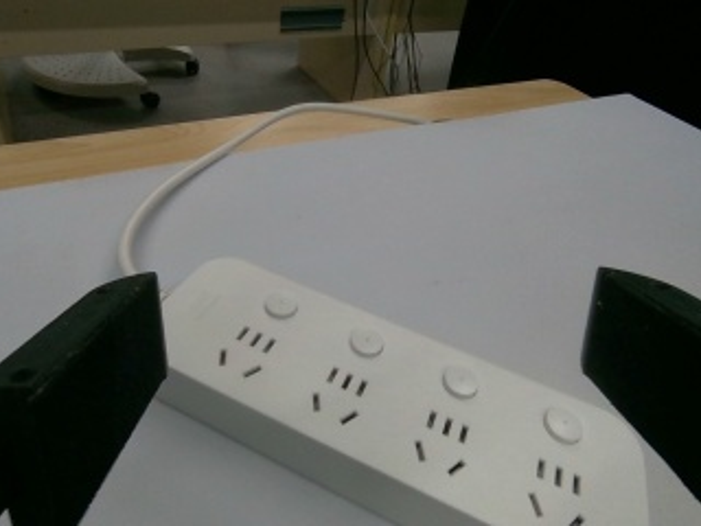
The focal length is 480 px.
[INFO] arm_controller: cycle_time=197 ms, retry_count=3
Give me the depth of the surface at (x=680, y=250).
35.0cm
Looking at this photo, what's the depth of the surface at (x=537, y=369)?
25.1cm
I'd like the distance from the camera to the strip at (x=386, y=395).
18.8cm
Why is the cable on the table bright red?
It isn't red; it's white.
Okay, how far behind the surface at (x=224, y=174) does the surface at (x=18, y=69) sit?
134.4cm
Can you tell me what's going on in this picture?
A white power strip with a row of sockets and round buttons lies on a pale-covered table between two dark gripper fingers, with part of a wheeled chair base in the background.
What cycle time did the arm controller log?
The logged cycle time was 197 ms.
